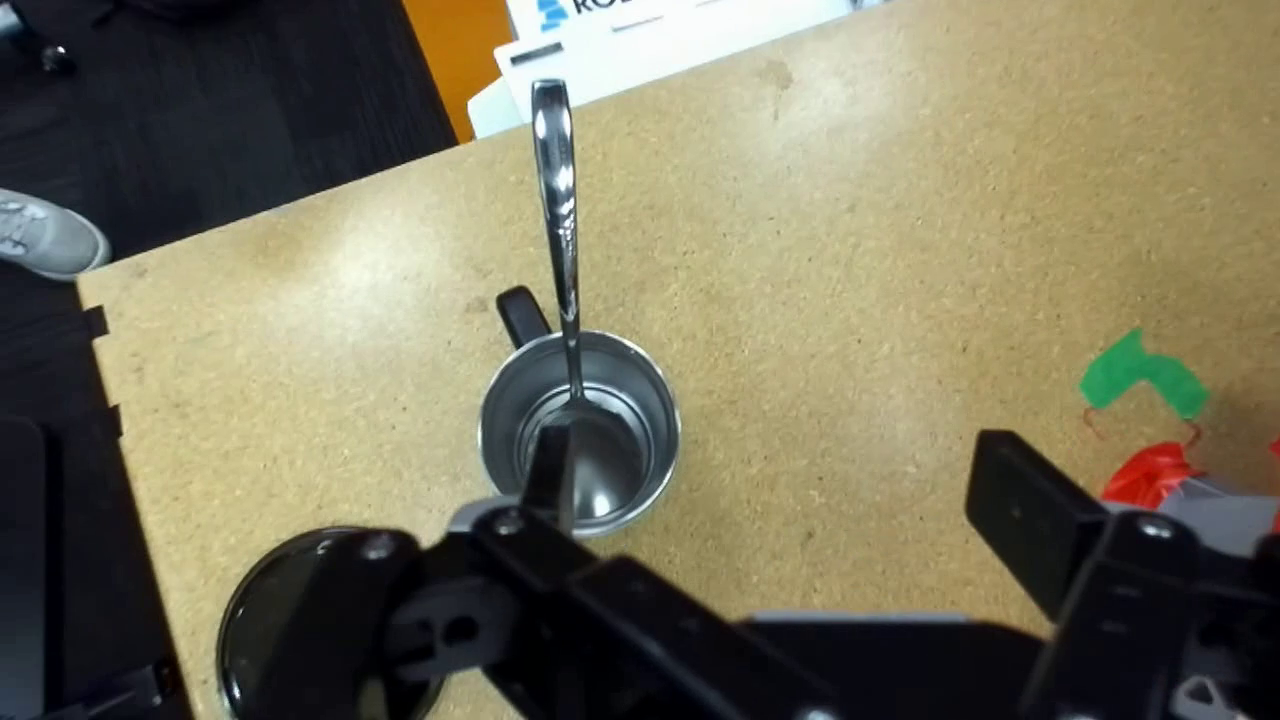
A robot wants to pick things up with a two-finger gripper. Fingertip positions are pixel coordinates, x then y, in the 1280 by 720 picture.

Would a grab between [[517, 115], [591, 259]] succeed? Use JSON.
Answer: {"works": true}

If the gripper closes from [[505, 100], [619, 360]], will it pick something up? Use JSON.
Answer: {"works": true}

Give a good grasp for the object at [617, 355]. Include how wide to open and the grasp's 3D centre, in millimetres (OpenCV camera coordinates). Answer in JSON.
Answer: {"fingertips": [[457, 149], [642, 255]], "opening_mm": 64, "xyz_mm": [-27, -48, 217]}

